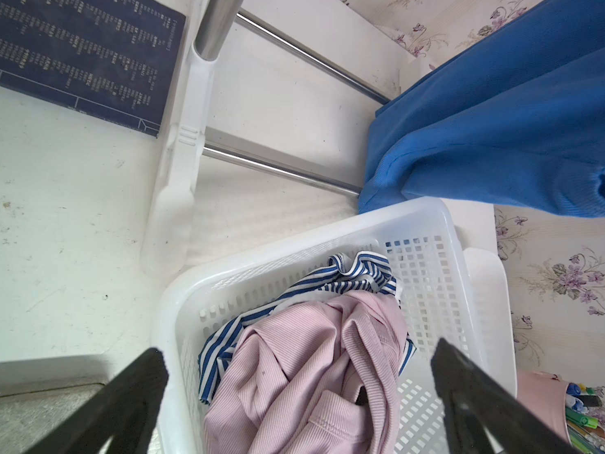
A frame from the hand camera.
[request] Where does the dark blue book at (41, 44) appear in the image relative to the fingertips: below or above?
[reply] above
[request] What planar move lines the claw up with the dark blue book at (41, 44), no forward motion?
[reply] left: 22.0 centimeters / up: 9.7 centimeters
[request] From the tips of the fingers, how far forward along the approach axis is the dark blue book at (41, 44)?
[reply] around 20.3 centimeters
